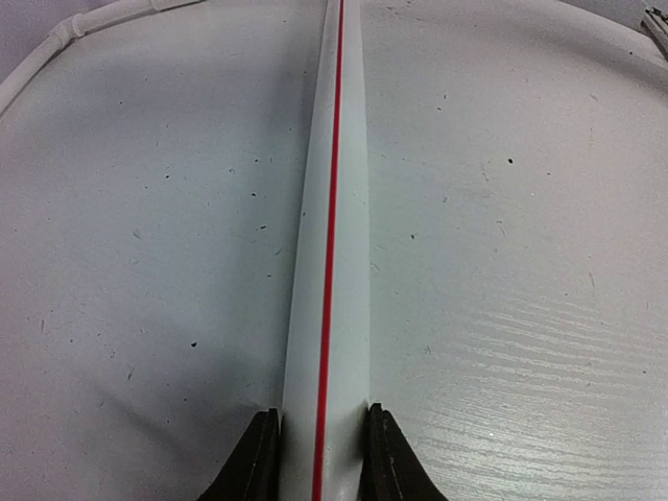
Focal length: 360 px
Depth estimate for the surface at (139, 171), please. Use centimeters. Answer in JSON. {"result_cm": 16.5}
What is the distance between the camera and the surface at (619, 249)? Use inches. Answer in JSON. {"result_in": 4.7}
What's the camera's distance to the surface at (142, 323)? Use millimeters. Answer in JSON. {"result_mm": 122}
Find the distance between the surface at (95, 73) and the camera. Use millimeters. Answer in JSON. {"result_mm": 243}
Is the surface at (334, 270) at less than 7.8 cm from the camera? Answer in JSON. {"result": false}
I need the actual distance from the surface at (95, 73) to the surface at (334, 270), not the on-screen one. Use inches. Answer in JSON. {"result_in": 11.3}
